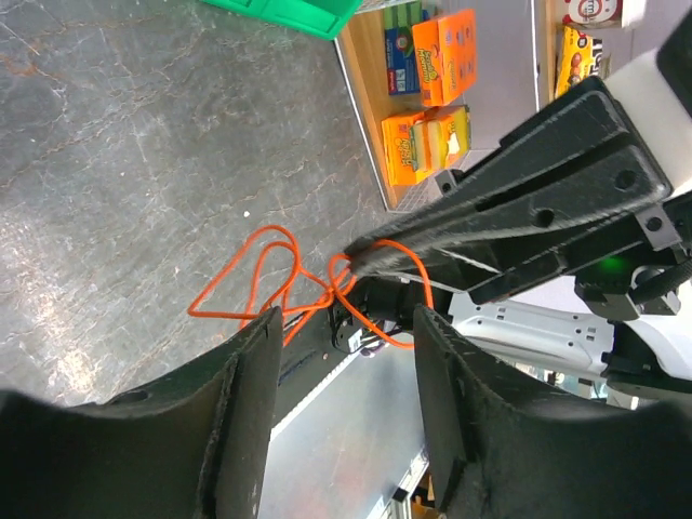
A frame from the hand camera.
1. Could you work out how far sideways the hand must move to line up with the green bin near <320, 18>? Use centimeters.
left: 3.0 centimeters
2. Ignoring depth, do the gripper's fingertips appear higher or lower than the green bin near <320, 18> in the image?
lower
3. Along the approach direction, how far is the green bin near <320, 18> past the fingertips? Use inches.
approximately 16.1 inches
